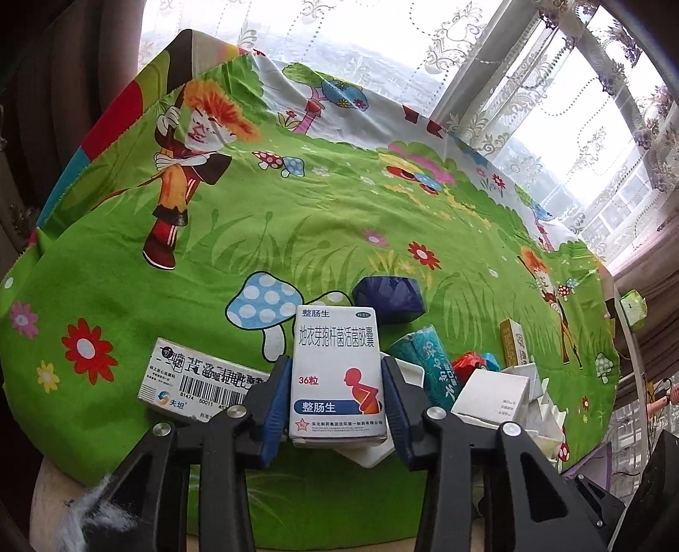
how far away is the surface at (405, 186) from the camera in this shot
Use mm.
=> Approximately 342 millimeters.
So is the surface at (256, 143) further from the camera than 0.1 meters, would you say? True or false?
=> True.
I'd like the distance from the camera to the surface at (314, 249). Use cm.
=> Around 20.9 centimeters.
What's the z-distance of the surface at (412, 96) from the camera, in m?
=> Roughly 0.414 meters from the viewpoint.
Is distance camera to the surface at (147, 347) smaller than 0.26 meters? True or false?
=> True.
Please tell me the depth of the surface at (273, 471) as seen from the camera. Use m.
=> That's 0.116 meters.
